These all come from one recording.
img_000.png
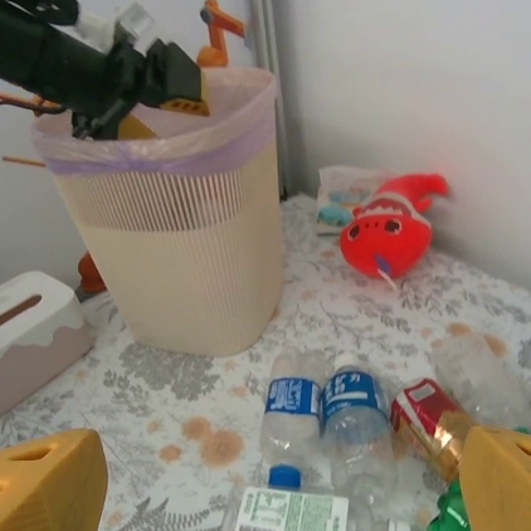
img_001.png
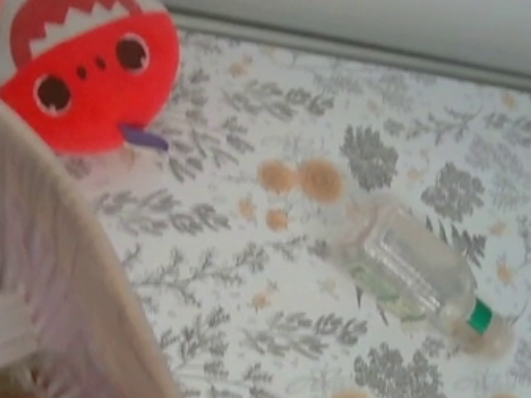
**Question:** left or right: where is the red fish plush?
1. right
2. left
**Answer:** 2

